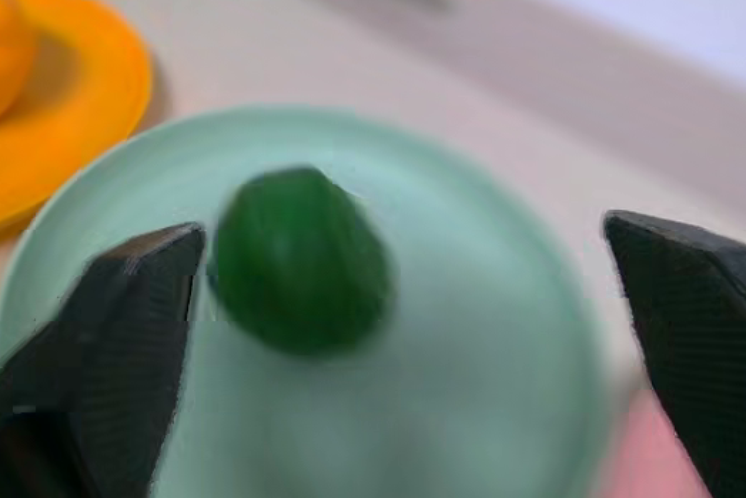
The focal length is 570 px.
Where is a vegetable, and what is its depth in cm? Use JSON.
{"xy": [301, 261], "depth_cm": 15.3}
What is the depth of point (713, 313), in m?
0.071
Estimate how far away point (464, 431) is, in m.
0.181
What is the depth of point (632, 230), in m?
0.092
